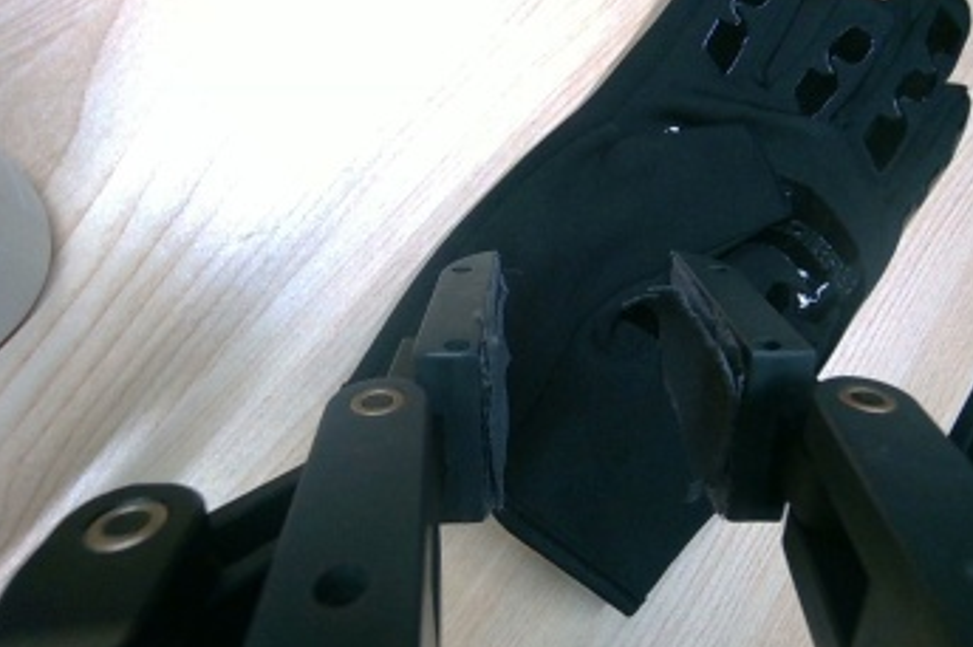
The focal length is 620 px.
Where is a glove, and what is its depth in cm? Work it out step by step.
Location: (753, 151)
Opposite edges: (556, 131), (836, 336)
Span in pixels = √((836 − 556)² + (336 − 131)²) = 347 px
Actual span ≈ 9.5 cm
Distance = focal length × actual span ÷ span in pixels = 620 × 9.5 ÷ 347 = 17.0 cm
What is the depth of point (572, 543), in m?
0.137
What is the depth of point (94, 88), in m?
0.155
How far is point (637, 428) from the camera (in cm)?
14.5
